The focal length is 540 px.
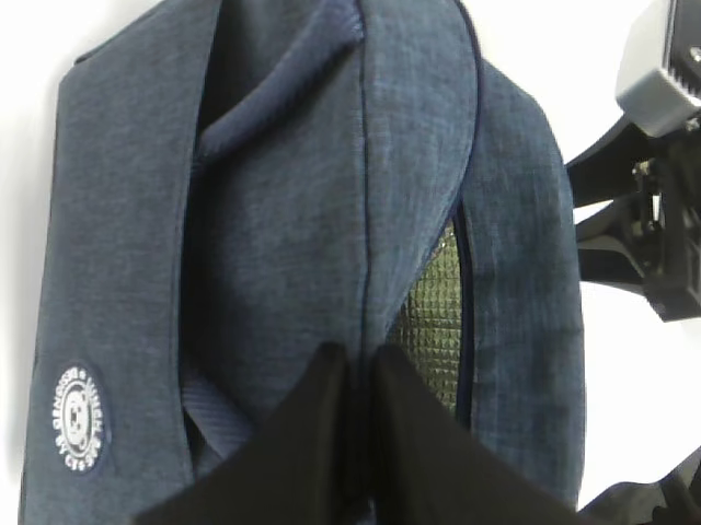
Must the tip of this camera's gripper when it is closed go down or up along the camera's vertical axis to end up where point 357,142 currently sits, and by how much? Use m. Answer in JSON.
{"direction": "up", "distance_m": 0.057}

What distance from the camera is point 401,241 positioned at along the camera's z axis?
11.4 cm

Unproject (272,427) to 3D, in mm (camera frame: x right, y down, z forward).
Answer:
(-12, 28, 82)

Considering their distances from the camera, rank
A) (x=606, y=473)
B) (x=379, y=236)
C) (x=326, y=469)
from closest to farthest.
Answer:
(x=326, y=469), (x=379, y=236), (x=606, y=473)

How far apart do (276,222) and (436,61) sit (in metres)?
0.053

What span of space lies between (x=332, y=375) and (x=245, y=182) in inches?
2.39

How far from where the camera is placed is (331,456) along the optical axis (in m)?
0.074

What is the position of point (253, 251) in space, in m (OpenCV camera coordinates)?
(-0.024, 0.002, 0.133)

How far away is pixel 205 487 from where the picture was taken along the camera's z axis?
0.065 m

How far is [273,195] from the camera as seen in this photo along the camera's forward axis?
13.1 cm

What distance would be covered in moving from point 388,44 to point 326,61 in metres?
0.014

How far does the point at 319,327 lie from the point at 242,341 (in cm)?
2.6

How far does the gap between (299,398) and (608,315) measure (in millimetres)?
425

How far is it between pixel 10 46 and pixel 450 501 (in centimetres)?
31.4

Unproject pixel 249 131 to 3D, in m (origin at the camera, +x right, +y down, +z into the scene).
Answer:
(-0.026, -0.029, 0.136)

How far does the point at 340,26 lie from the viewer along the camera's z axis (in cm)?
11.8

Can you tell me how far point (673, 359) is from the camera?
47.5 cm

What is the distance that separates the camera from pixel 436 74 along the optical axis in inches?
4.89

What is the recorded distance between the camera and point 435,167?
120 mm

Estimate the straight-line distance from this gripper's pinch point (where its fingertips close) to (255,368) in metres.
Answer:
0.029

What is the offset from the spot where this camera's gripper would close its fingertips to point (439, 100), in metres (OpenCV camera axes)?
(0.018, -0.068, 0.004)

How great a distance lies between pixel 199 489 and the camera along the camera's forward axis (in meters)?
0.063

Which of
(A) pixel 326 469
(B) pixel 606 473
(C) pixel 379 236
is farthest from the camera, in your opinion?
(B) pixel 606 473

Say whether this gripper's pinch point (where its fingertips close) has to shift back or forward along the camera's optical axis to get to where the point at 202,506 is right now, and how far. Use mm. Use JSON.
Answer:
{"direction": "back", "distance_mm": 60}

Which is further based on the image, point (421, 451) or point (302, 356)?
point (302, 356)

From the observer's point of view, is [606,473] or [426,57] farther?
[606,473]

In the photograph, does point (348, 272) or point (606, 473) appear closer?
point (348, 272)
